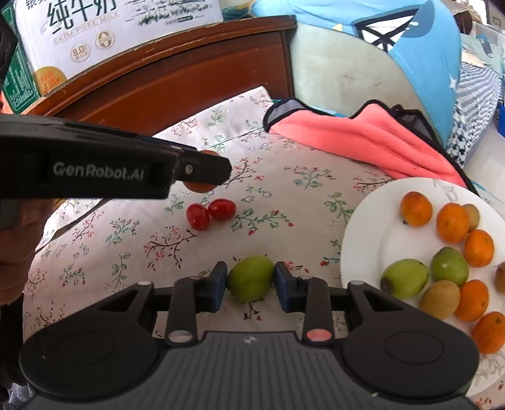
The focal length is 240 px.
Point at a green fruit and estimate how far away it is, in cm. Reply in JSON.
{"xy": [250, 278], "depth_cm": 13.1}
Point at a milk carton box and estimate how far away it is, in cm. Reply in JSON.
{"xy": [120, 35], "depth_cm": 23.6}
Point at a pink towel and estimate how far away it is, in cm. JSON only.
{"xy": [363, 139], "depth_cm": 24.6}
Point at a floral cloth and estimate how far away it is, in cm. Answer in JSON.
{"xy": [300, 189], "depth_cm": 23.5}
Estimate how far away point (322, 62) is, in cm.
33.8
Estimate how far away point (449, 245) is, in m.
0.146
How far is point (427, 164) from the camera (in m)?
0.203
